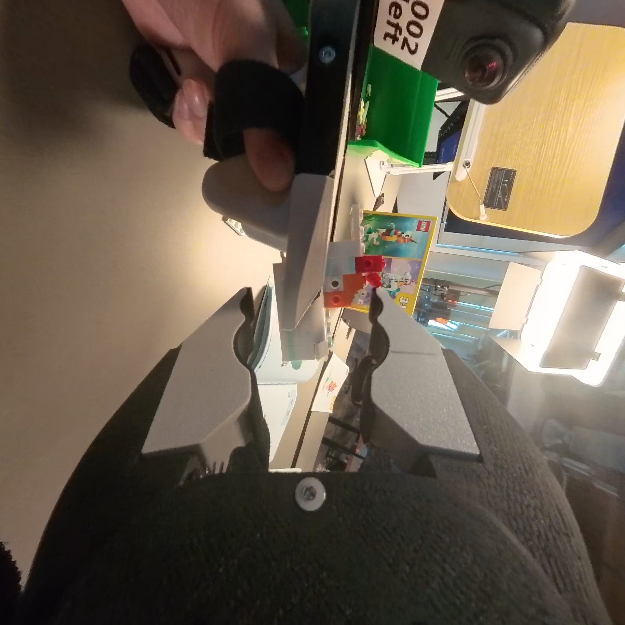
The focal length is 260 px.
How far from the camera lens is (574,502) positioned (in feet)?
10.474

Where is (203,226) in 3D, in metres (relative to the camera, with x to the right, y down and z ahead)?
(-0.084, -0.066, 0.201)

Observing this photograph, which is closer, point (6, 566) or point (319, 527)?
point (319, 527)

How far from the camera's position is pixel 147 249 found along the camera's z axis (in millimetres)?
168

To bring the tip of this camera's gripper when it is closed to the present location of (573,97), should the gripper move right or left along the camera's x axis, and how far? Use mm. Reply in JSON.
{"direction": "right", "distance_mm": 430}

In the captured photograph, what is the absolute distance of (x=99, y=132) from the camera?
0.435 ft

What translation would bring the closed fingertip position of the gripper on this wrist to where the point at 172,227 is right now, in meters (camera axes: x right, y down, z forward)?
(-0.095, -0.045, 0.026)

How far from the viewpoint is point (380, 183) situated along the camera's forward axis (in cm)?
59.5

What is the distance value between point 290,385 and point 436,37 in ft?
1.255

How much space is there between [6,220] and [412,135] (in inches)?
18.74

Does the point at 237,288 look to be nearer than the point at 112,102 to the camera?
No

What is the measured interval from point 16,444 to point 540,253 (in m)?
0.780

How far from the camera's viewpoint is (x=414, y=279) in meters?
0.458

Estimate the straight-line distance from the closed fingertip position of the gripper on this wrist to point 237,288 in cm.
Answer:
12.2

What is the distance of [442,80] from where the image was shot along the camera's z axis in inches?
5.69

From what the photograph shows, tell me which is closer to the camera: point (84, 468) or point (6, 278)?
point (84, 468)

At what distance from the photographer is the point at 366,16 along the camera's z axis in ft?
0.336

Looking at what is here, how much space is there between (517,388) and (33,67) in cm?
551.3

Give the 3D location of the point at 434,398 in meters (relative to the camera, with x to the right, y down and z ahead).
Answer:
(0.034, 0.024, 0.073)

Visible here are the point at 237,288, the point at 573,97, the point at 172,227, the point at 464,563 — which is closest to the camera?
the point at 464,563

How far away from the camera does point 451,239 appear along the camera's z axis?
15.921ft

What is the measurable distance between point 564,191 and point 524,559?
60.0 cm

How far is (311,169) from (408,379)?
8.0 centimetres

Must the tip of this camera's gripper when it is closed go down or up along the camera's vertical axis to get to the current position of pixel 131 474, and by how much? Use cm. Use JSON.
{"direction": "down", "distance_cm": 4.9}

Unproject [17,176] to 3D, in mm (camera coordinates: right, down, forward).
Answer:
(-125, -58, 112)

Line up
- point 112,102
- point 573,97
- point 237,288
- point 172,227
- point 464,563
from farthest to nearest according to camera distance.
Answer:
point 573,97 → point 237,288 → point 172,227 → point 112,102 → point 464,563

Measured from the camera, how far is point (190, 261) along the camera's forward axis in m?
0.198
